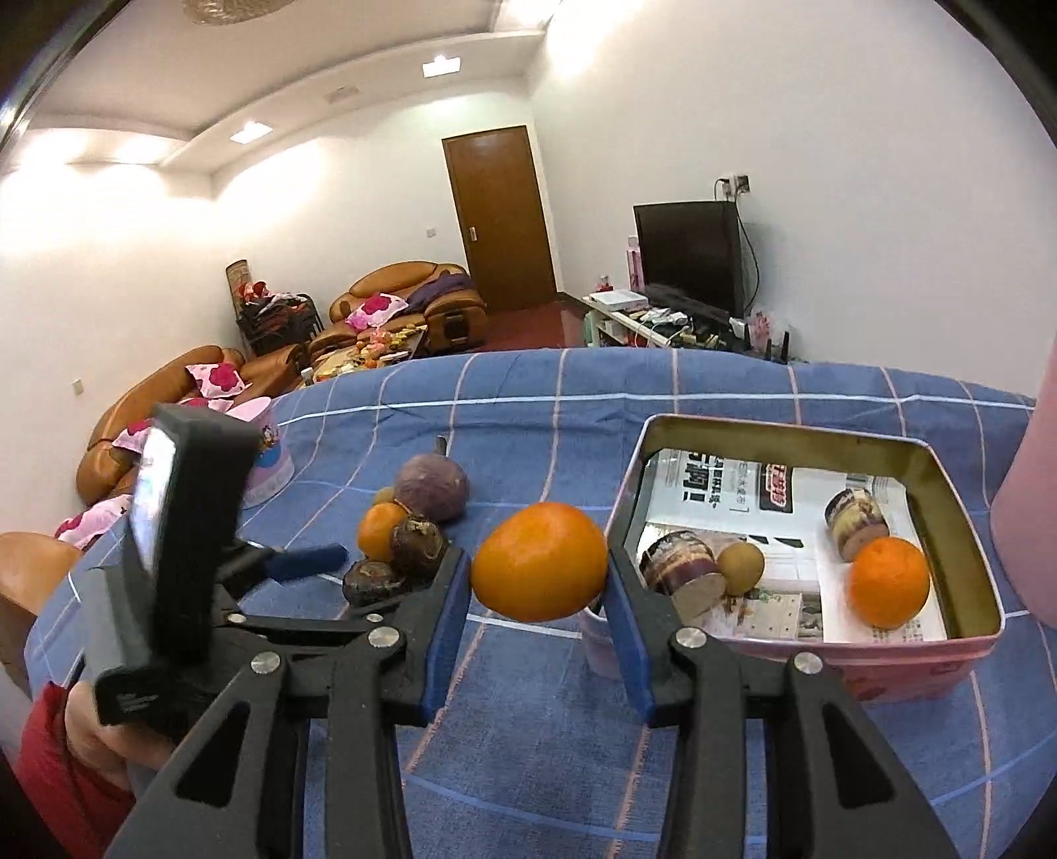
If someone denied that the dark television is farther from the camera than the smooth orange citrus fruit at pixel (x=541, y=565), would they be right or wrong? wrong
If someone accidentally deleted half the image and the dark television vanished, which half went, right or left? right
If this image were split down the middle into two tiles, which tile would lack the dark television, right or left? left
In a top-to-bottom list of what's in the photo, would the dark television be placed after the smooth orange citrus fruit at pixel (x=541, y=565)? no
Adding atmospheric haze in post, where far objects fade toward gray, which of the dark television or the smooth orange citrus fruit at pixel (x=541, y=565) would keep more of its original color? the smooth orange citrus fruit
